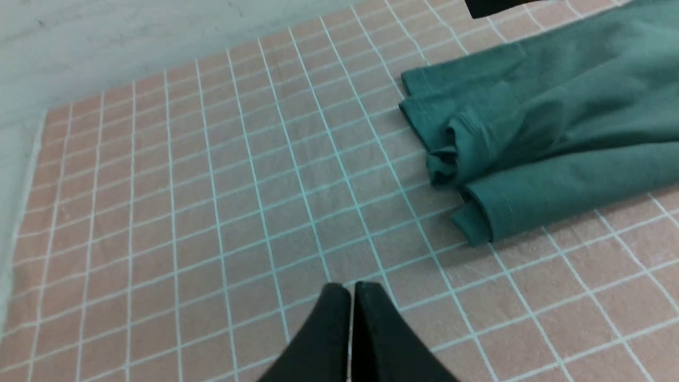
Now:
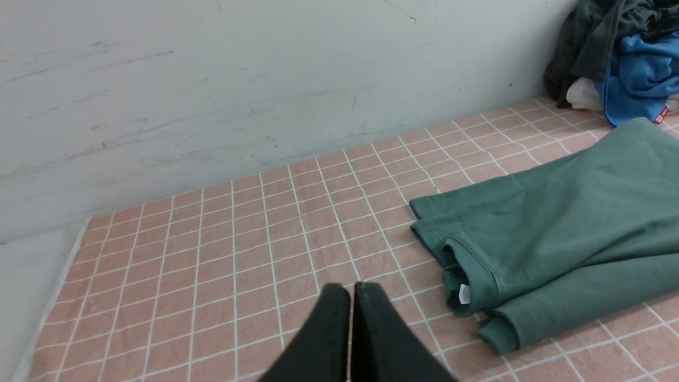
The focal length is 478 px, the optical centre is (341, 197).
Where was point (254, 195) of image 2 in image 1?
[223, 77]
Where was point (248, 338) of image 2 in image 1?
[233, 244]
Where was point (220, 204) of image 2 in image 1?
[186, 89]
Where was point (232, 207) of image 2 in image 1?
[200, 92]
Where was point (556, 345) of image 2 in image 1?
[551, 241]
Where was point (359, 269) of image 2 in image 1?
[344, 164]
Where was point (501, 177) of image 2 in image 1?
[503, 45]
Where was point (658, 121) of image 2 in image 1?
out of view
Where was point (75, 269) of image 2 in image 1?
[40, 173]
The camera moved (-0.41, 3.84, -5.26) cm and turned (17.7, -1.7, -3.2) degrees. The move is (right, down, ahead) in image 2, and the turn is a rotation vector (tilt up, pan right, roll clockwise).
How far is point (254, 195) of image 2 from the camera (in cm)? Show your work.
Same point in image 1: (223, 77)
Lens distortion: small
With the camera's turn undone = (223, 77) rotated by (-17.7, 1.7, 3.2) degrees = (244, 222)
Parallax in y = 222 - 195 = 27 px
Pixels from centre = 222 - 197 = 25 px
Depth = (focal length · move down - pixels from centre · move ahead) / parallax = (478 · 3.84 - 25 · (-5.26)) / 27 = (1835.52 - (-131.5)) / 27 = 1967.02 / 27 = 72.9 cm
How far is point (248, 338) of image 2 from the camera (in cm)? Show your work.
Same point in image 1: (233, 244)
Lens distortion: small
With the camera's turn undone = (233, 244) rotated by (-17.7, 1.7, 3.2) degrees = (233, 396)
Parallax in y = 396 - 338 = 58 px
Pixels from centre = 396 - 197 = 199 px
Depth = (focal length · move down - pixels from centre · move ahead) / parallax = (478 · 3.84 - 199 · (-5.26)) / 58 = (1835.52 - (-1046.74)) / 58 = 2882.26 / 58 = 49.7 cm
